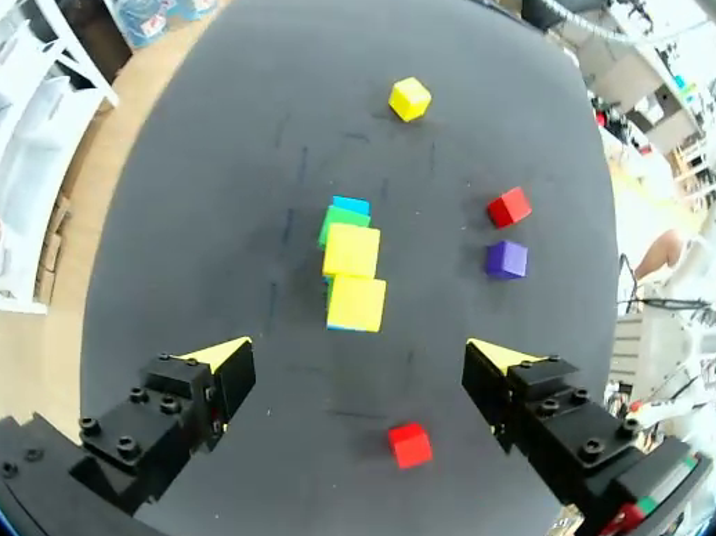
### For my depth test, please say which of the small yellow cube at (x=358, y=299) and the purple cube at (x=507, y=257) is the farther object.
the purple cube

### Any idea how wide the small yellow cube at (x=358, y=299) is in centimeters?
around 3.3 cm

